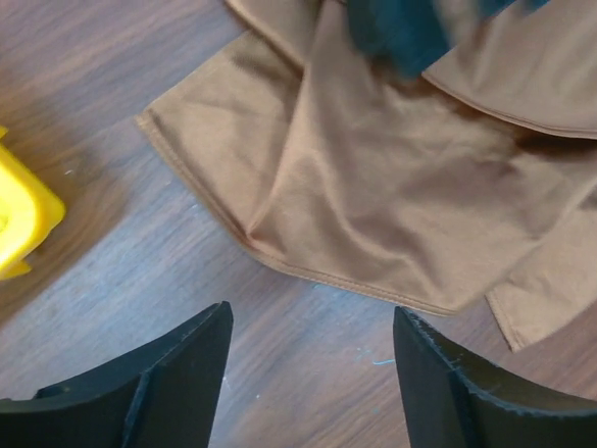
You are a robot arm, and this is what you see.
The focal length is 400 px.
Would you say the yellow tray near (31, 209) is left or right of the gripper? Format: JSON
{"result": "left"}

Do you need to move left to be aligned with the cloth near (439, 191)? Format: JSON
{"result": false}

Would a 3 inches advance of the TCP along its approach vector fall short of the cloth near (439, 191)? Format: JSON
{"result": true}

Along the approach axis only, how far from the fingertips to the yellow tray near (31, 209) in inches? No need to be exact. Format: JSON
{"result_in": 2}

